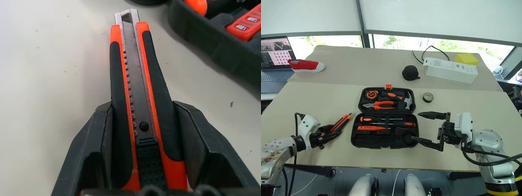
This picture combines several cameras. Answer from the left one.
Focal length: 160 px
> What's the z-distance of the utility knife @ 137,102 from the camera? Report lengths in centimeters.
Looks like 9.0 cm.
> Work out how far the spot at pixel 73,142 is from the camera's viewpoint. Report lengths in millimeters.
Roughly 63 mm.
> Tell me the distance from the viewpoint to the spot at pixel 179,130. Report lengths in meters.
0.080 m from the camera.
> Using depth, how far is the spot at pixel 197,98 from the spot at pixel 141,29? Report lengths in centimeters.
That's roughly 6.1 cm.
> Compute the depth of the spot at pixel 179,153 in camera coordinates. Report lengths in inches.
I'd say 2.9 in.
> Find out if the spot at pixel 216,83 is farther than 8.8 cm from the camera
Yep.
